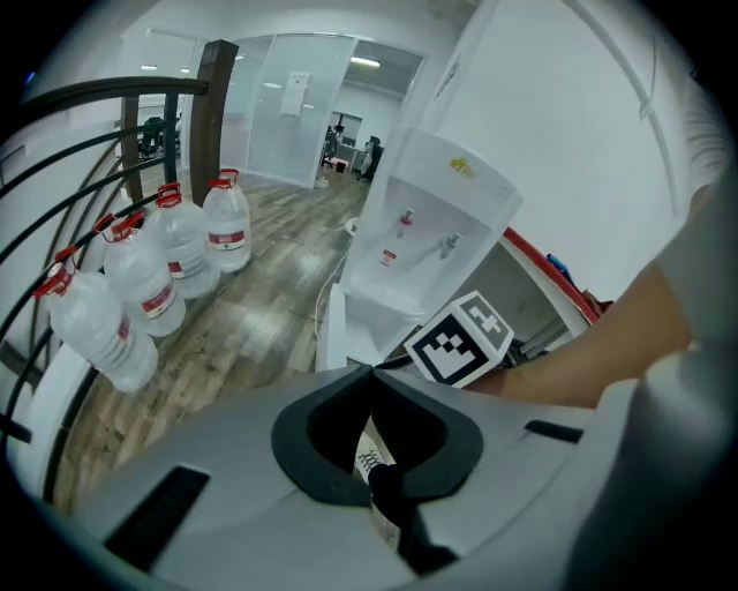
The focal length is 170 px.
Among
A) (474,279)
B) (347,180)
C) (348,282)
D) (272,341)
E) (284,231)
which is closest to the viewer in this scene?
(348,282)

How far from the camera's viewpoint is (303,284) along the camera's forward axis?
102.7 centimetres

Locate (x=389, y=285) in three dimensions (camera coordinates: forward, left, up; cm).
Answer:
(49.6, -5.8, 2.0)

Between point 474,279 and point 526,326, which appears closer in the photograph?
point 474,279

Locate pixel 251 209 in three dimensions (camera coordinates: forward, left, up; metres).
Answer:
(1.477, 1.193, 0.847)

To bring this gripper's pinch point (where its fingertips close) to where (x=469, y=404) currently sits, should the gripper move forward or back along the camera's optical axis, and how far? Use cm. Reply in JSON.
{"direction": "back", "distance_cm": 5.2}

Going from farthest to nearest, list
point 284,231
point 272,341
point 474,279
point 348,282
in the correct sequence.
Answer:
1. point 284,231
2. point 474,279
3. point 272,341
4. point 348,282

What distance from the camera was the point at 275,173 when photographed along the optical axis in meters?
2.415

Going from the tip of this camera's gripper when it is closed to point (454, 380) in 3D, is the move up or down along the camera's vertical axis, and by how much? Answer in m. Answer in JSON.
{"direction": "down", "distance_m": 0.024}

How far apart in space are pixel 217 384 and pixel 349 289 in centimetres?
64.8

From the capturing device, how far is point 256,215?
1.423 m

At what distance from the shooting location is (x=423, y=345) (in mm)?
158

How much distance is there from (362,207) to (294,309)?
86.67 inches

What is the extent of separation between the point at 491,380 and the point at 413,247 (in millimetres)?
333

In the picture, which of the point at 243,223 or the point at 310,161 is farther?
the point at 310,161

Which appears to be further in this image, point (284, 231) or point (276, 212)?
point (276, 212)

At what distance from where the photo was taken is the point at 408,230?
37.5 cm

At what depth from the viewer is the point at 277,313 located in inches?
32.40

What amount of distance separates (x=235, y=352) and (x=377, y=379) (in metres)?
0.798

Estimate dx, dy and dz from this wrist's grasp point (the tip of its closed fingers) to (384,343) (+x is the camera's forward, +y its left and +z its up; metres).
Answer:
(0.552, -0.053, -0.146)

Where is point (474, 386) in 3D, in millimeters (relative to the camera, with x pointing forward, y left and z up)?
(142, -103, -91)

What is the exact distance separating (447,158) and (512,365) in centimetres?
33.4

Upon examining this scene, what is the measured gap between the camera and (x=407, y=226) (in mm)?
370

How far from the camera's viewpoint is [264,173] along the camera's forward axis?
2.396 meters

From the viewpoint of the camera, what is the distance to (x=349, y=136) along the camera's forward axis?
376.0 centimetres

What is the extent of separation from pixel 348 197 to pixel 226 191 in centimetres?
239.2

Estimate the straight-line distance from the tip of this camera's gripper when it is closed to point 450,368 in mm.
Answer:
71
